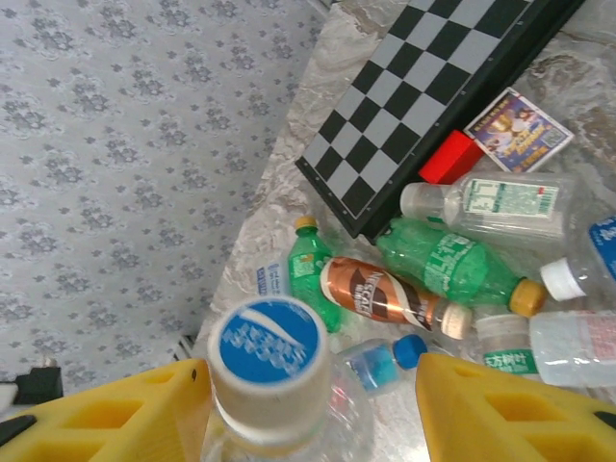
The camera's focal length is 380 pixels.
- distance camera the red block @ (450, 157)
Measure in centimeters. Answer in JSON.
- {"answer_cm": 39.6}
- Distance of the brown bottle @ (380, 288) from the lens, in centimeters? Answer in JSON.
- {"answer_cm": 39.1}
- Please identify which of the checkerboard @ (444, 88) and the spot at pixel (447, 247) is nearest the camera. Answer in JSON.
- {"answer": "spot at pixel (447, 247)"}
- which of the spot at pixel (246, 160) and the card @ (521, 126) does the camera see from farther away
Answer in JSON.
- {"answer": "spot at pixel (246, 160)"}
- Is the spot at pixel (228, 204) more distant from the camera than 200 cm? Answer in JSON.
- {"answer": false}
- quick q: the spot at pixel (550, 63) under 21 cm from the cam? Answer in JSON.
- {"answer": false}
